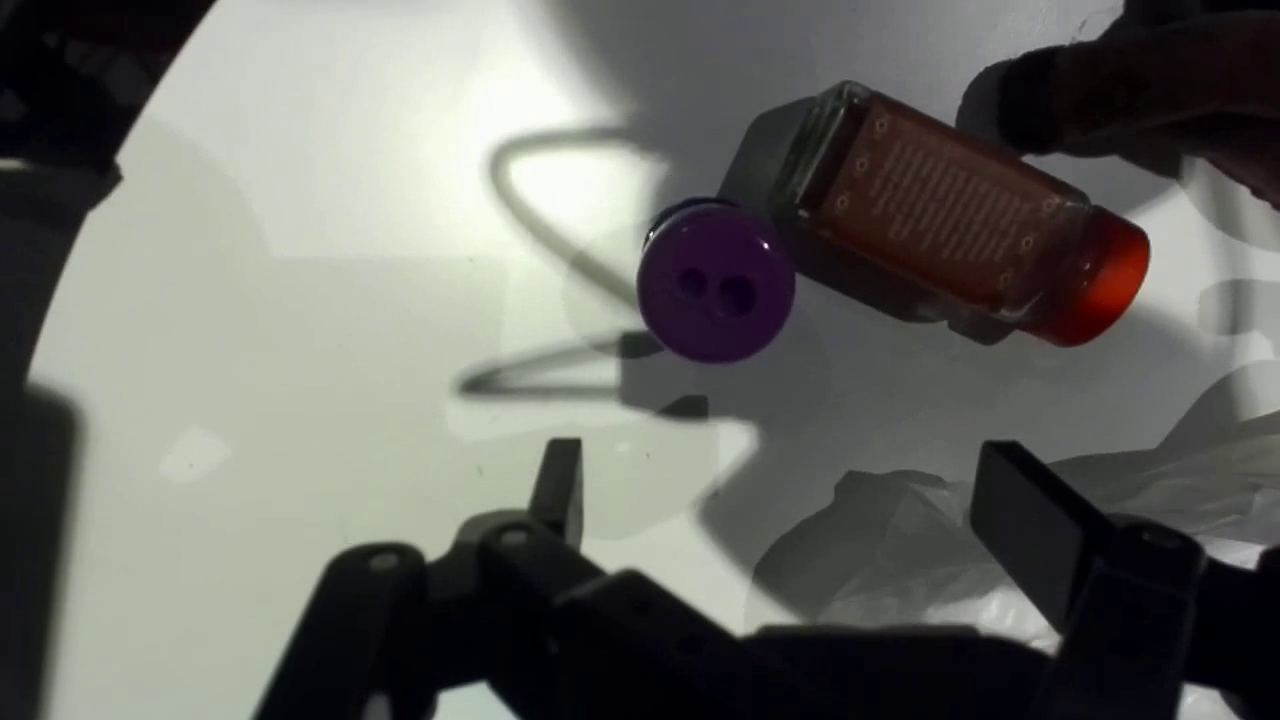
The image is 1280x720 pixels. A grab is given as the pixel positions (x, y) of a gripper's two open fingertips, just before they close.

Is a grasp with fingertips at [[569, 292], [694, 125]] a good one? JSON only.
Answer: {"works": false, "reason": "slips"}

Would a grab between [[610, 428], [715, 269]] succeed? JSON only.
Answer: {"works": false, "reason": "finger_hits_object"}

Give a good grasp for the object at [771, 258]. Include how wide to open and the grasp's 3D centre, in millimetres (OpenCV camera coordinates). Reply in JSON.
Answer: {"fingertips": [[614, 314], [809, 232]], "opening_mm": 67, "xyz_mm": [21, -29, 235]}

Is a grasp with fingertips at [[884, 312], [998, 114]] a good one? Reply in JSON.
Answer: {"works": true}

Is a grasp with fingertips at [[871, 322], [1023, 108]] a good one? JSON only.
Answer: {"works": true}

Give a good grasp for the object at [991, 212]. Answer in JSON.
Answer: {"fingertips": [[888, 306], [993, 121]]}

